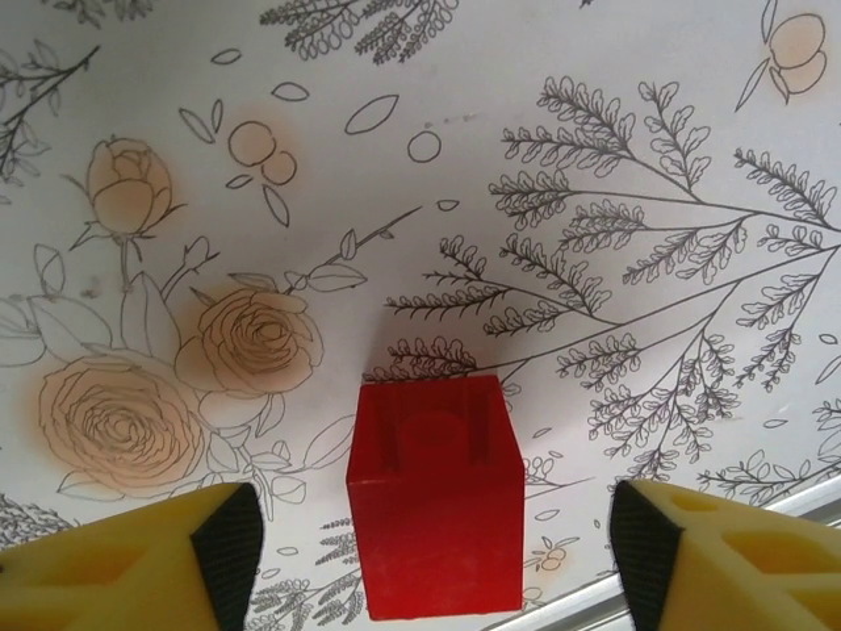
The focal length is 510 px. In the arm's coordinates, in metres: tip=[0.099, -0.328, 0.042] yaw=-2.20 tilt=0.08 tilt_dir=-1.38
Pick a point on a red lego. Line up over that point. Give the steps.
Red lego: pixel (434, 513)
Where the gripper would land: (434, 503)
Offset right in the picture ~ -0.001 m
Offset up in the picture ~ -0.001 m
Picture right, in the arm's axes = (cos(yaw), sin(yaw)) = (cos(-2.20), sin(-2.20)) = (-0.589, -0.808)
Picture up, in the arm's axes = (-sin(yaw), cos(yaw)) = (0.808, -0.589)
Move = offset right * picture right + offset up * picture up = -0.001 * (-0.589, -0.808) + (-0.001) * (0.808, -0.589) = (0.000, 0.001) m
Target = tip + move = (0.099, -0.328) + (0.000, 0.001) = (0.099, -0.327) m
Distance to move = sqrt(0.000**2 + 0.001**2) = 0.001 m
Lined up to begin with (within 0.02 m)? 0.001 < 0.02, so yes
